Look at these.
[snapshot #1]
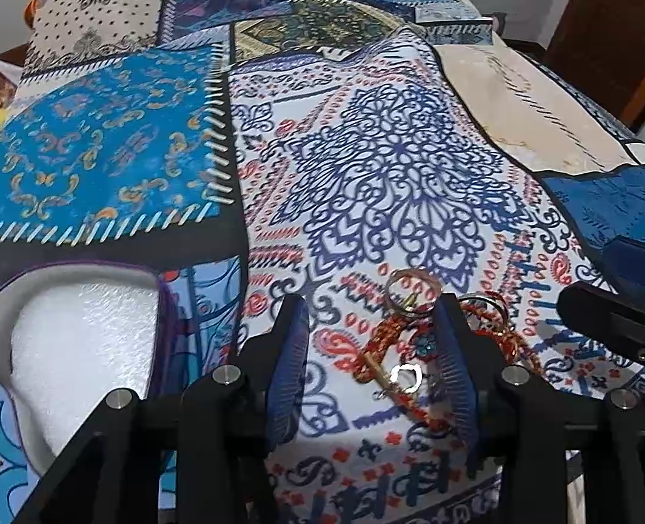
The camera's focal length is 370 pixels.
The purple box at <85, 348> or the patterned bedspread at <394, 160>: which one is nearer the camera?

The purple box.

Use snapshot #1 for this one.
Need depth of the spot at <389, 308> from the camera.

Around 135 mm.

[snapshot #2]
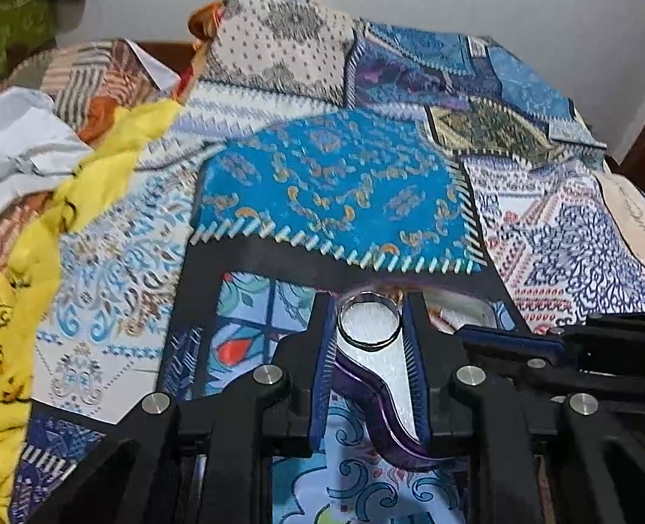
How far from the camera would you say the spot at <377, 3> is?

Around 1166 mm.

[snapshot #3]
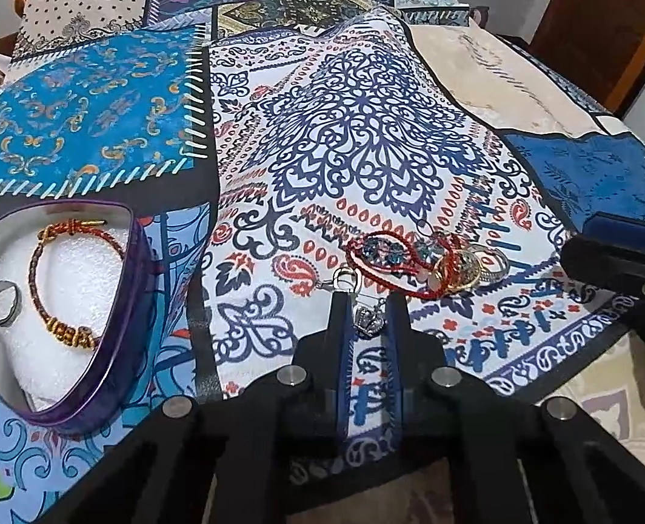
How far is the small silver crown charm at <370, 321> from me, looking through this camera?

Around 125 mm.

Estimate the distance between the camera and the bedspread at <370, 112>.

Around 172 mm.

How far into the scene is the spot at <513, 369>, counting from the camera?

Around 105 mm.

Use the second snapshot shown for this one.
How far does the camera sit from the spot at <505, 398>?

Around 69 mm.

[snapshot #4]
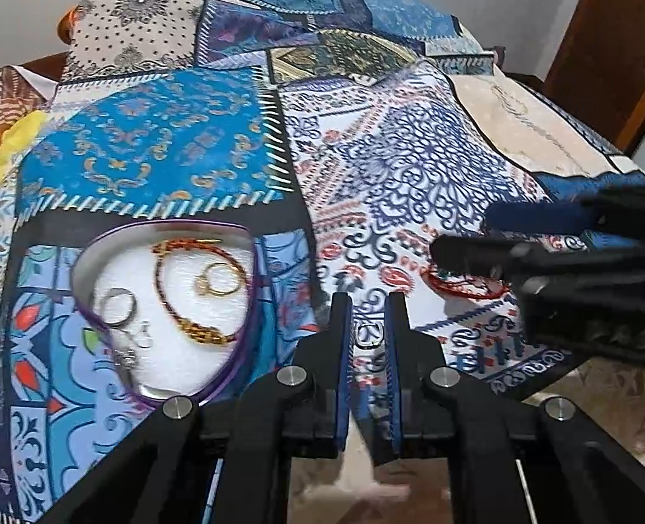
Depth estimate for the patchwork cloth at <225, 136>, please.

Around 267 mm.

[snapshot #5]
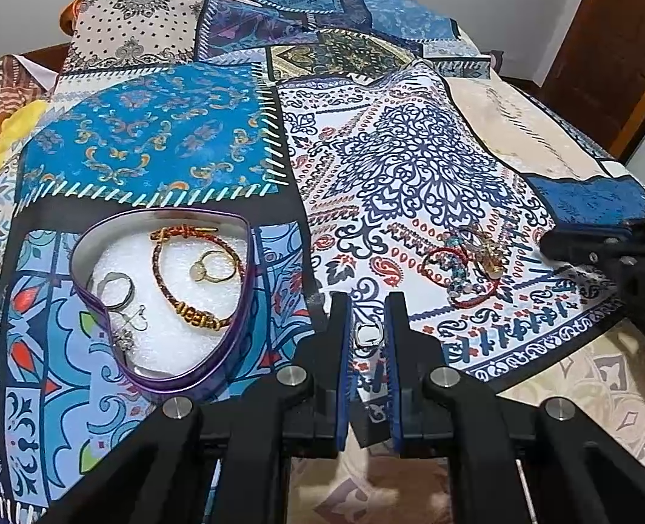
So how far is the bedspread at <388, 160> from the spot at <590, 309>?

Around 149 mm.

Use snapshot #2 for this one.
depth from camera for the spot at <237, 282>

Around 208 mm.

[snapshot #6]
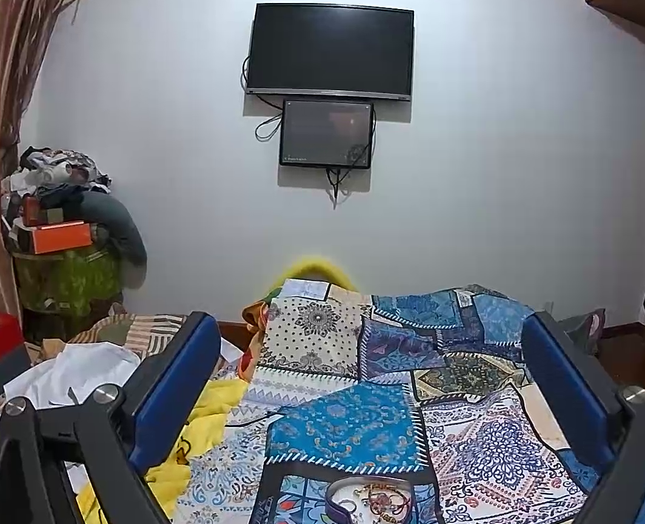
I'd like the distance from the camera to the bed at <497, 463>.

Around 372 mm.

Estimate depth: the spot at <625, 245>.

Around 1664 mm.

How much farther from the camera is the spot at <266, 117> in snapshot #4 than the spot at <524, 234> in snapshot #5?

81 mm.

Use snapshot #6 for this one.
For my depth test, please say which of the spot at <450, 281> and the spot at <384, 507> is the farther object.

The spot at <450, 281>.

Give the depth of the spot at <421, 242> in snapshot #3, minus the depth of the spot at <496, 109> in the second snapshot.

-344 mm.

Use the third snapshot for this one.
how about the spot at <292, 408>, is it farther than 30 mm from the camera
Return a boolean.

True

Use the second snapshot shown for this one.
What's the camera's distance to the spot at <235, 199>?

Around 243 mm.

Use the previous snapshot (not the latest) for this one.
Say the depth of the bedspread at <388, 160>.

Around 223 mm.

